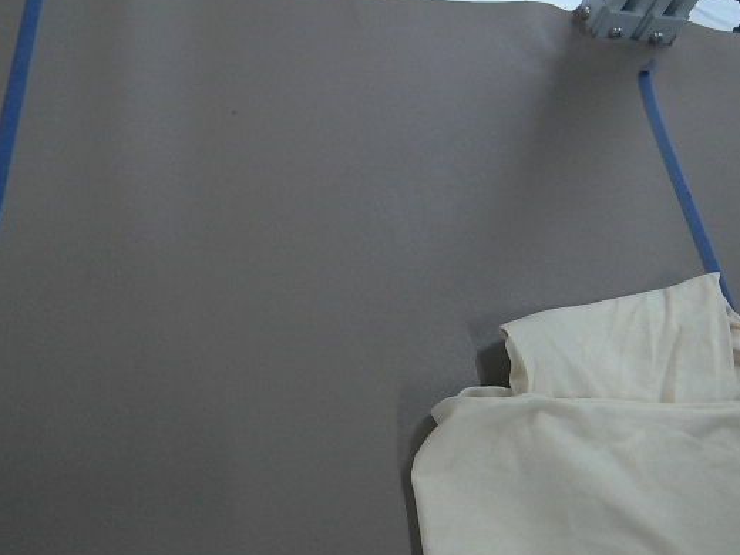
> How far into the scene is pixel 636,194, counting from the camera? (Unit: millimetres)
415 millimetres
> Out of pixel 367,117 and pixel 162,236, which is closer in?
Pixel 162,236
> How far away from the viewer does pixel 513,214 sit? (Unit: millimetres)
387 millimetres
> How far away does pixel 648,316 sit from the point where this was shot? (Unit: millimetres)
358 millimetres
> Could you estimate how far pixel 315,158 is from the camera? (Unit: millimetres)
377 millimetres
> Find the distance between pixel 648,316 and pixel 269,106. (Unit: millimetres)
241 millimetres
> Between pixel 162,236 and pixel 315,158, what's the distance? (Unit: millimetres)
98 millimetres
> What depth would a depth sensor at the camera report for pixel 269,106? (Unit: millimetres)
389 millimetres
